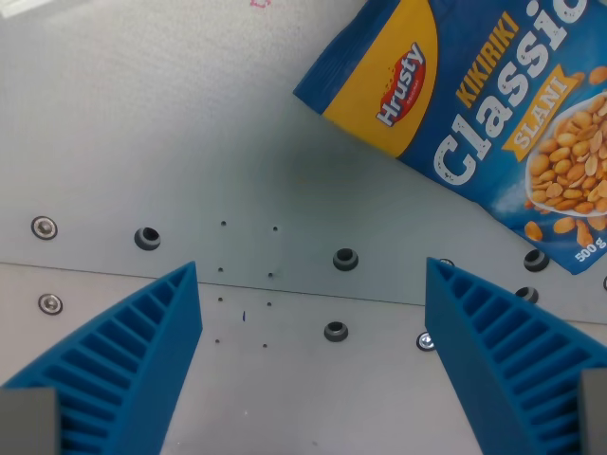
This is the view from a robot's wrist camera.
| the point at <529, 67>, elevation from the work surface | 3.4cm |
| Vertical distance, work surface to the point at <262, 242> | 0.0cm |
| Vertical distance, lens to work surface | 36.8cm |
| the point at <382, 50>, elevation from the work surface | 3.2cm |
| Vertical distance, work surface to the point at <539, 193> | 2.5cm |
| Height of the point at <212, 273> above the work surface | 0.0cm |
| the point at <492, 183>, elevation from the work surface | 2.6cm |
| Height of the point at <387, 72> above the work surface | 3.1cm |
